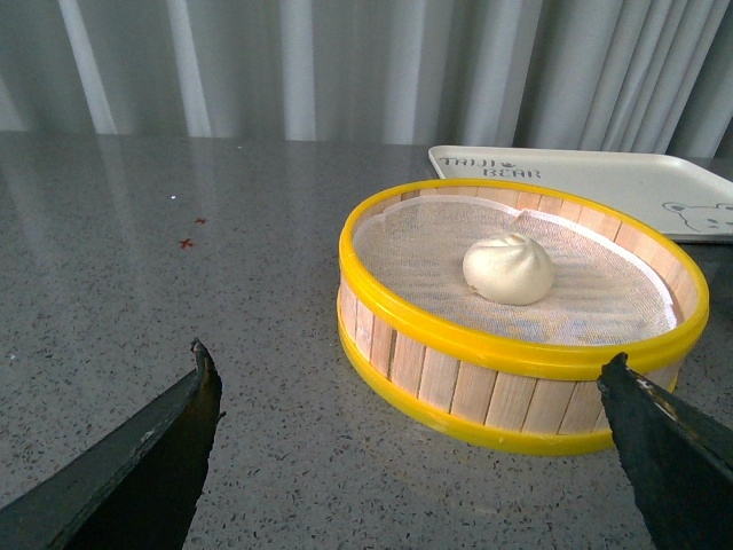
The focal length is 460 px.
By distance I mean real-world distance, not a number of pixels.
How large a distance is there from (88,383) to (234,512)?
0.413 feet

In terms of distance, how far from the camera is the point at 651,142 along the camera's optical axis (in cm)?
71.7

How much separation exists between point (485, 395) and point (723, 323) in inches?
9.59

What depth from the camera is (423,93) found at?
2.166 feet

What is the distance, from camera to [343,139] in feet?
2.34

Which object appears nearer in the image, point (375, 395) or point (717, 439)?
point (717, 439)

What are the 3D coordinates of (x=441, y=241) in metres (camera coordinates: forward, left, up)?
(0.360, -0.059, 0.032)

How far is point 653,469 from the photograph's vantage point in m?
0.08

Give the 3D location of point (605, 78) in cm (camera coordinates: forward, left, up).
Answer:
(65.9, -34.8, 29.6)

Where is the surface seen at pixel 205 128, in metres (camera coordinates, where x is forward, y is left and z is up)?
(0.694, 0.245, 0.233)

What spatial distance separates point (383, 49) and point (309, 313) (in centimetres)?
48.1

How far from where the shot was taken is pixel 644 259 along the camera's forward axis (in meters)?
0.32

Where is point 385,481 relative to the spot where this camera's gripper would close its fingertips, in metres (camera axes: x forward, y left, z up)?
(0.111, 0.000, -0.072)

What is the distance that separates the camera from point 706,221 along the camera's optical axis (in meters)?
0.51

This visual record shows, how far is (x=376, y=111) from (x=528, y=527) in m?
0.62

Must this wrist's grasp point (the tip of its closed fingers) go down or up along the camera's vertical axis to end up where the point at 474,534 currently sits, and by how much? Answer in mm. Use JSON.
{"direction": "down", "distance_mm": 86}

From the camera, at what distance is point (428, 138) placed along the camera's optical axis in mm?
706

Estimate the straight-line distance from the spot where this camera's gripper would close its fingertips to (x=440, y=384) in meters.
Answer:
0.13

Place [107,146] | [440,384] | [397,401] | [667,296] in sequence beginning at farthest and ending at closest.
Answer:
[107,146] > [667,296] > [397,401] > [440,384]

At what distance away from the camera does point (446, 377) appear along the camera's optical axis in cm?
22.1

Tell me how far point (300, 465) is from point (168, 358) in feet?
0.38

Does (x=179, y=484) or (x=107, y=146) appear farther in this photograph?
(x=107, y=146)

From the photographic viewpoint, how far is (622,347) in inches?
8.03

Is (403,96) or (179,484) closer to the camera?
(179,484)

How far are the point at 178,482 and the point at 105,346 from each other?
243mm

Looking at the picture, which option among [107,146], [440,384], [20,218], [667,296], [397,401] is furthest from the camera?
[107,146]

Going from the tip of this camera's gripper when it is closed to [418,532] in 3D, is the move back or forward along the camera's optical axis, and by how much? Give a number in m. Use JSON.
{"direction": "forward", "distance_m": 0.091}
